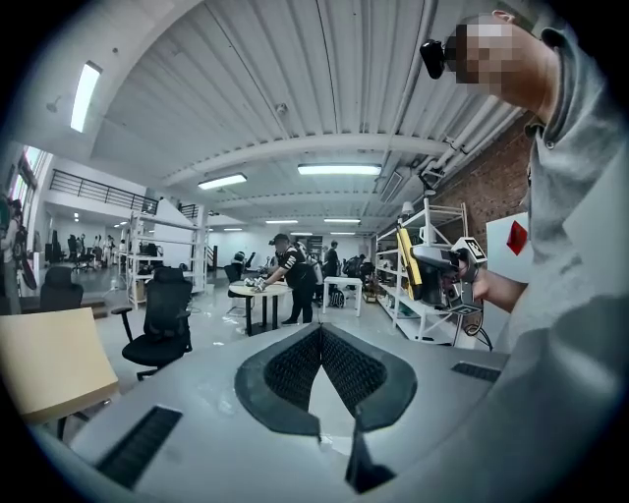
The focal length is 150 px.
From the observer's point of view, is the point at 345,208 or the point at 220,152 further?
the point at 345,208

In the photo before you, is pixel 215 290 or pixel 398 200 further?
pixel 215 290

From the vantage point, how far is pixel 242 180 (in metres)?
2.415

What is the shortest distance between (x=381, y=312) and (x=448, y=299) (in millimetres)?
3738

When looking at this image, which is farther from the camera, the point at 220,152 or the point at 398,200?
the point at 398,200

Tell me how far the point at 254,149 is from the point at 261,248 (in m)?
3.792

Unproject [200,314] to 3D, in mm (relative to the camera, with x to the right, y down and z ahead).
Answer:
(-2419, 1281, 2433)

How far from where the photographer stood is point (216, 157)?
2.151m

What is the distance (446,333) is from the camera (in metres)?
1.727

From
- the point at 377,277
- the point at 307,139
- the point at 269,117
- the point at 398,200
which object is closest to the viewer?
the point at 269,117

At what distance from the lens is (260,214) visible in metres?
5.341

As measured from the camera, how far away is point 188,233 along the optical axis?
4893 mm

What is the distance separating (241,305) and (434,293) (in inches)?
156.73

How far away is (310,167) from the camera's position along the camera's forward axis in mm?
2083

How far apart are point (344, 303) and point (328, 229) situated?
2.544 meters

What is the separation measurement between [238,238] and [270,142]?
4.370 metres

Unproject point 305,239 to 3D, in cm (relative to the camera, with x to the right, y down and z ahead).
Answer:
(-54.6, -46.8, 559.4)

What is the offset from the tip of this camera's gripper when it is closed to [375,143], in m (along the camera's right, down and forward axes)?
(0.758, -1.528, 1.614)

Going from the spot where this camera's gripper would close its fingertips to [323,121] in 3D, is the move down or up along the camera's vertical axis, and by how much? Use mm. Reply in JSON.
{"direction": "up", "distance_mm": 1770}

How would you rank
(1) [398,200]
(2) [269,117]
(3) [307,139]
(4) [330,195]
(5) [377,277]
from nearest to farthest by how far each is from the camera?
(2) [269,117], (3) [307,139], (1) [398,200], (4) [330,195], (5) [377,277]

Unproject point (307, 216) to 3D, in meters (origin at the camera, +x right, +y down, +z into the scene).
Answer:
(-0.448, -1.253, 5.261)

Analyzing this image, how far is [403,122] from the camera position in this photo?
1448mm

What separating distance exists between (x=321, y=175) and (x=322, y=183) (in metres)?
0.347

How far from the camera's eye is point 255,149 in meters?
2.007

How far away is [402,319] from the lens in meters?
2.559

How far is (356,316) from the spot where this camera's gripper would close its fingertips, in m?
3.553

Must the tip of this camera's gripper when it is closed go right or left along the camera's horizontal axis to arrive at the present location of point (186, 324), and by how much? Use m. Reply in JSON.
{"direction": "left", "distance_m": 1.151}
